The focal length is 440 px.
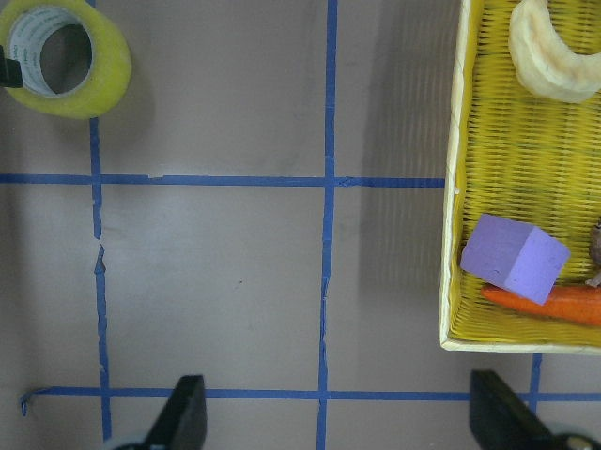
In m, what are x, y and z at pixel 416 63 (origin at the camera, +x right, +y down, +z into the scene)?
(0.117, -0.166, 0.443)

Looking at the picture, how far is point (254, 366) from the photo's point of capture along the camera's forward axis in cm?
49.1

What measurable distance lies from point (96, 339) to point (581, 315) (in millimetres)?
514

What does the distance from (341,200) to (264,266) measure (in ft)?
0.361

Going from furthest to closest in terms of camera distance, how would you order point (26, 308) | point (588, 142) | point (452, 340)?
point (26, 308), point (588, 142), point (452, 340)

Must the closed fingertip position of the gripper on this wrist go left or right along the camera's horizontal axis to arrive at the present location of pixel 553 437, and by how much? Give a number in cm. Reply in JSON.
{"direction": "right", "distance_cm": 5.1}

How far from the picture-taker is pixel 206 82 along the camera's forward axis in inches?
17.60

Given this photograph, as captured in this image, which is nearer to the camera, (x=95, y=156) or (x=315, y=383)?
(x=95, y=156)

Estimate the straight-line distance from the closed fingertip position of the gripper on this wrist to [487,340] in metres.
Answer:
0.297

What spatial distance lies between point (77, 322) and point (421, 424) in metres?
0.405

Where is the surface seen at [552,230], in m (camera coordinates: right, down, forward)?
(0.264, 0.004, 0.458)

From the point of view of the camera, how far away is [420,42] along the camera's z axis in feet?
1.444

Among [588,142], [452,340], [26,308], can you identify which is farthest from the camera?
[26,308]

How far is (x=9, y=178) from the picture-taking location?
1.518 feet

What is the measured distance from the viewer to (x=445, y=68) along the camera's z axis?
1.456 feet

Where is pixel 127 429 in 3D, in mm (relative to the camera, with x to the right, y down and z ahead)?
(-202, 236, 503)

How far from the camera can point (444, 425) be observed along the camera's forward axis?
1.639 feet

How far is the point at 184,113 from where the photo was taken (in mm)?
452

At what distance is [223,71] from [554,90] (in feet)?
1.045

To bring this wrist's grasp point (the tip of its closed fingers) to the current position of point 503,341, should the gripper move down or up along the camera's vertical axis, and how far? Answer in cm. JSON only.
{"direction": "down", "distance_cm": 5.0}

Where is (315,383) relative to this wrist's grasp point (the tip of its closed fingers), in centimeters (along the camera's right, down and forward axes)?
(0.3, 12.1, 33.3)

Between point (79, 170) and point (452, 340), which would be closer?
point (452, 340)

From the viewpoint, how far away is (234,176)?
460 mm

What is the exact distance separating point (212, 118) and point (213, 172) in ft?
0.184

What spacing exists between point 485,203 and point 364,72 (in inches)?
7.25

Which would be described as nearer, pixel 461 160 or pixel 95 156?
pixel 461 160

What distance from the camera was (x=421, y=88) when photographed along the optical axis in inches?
17.58
